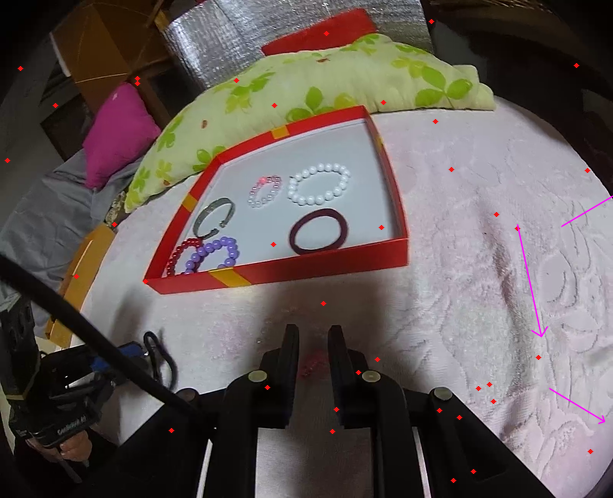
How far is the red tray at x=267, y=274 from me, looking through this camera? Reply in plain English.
175 mm or so.
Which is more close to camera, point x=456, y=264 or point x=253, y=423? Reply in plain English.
The closer one is point x=253, y=423.
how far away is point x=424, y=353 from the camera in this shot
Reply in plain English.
The camera is 121 mm from point x=424, y=353.
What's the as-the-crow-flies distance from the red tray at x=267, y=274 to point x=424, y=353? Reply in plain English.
Around 122 mm, point to point.
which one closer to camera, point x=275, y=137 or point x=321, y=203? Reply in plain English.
That's point x=321, y=203.
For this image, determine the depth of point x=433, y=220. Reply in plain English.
That's 173 mm.
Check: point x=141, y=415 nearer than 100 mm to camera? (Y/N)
N
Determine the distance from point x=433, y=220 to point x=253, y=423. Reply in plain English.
Approximately 187 mm.
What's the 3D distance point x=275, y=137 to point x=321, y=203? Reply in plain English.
~201 mm
